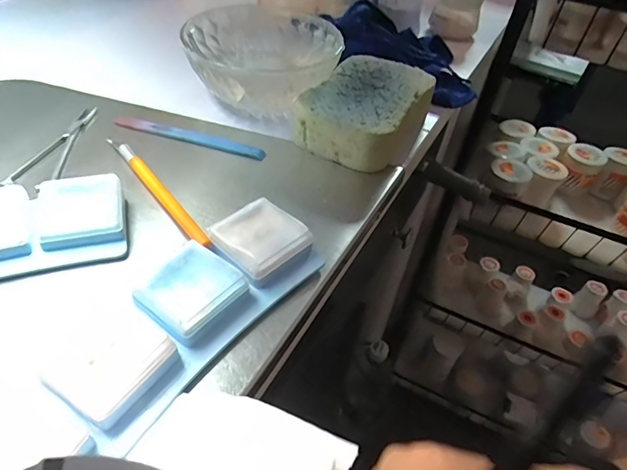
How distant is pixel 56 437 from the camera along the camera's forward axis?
164mm

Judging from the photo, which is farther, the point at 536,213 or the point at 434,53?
the point at 536,213

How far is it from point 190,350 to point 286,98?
199 millimetres

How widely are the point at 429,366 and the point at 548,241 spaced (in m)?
0.41

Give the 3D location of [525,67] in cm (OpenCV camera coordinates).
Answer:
(38.7, -30.5, 82.7)

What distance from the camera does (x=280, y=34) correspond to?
38.9cm

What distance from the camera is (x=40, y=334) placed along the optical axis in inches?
8.17

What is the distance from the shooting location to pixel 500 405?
92.5cm

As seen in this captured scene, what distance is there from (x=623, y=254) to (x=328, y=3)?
1.583ft

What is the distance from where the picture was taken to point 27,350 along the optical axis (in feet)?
0.66

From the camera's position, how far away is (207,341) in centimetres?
20.7

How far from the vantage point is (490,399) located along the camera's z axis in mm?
931

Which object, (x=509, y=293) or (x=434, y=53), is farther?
(x=509, y=293)

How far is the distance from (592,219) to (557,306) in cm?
18.0

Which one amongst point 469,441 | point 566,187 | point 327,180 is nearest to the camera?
point 327,180

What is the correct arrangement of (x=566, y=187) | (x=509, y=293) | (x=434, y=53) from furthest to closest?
(x=509, y=293)
(x=566, y=187)
(x=434, y=53)

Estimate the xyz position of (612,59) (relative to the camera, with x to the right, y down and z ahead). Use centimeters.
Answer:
(31.3, -18.4, 47.5)

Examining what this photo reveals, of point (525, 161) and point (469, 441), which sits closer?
point (525, 161)

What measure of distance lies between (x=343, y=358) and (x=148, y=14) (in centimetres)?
67.5

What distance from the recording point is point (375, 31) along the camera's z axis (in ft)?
1.35

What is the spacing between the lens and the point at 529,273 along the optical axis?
82.9 centimetres

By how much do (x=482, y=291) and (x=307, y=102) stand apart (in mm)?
673

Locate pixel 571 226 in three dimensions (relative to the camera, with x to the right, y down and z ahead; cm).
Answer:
(33.5, -1.1, 58.8)
